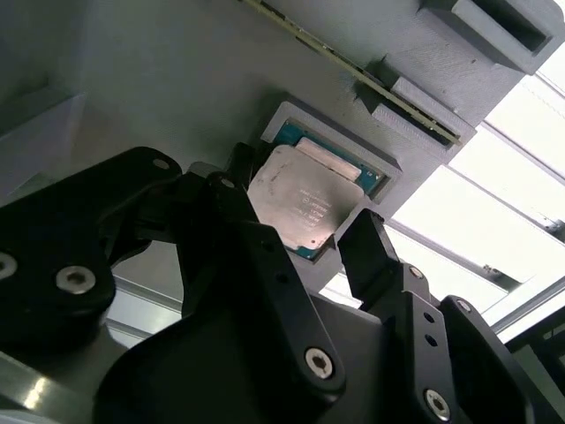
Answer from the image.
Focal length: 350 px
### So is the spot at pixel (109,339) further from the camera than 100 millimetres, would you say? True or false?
False

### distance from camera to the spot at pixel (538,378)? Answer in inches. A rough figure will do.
54 inches or so.

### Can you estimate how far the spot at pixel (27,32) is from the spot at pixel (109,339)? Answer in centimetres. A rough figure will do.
I get 12 centimetres.

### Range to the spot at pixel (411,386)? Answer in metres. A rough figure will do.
Close to 0.07 metres.

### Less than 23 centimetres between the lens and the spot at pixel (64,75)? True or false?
True

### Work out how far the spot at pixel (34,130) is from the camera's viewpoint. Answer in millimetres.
118 millimetres or so.

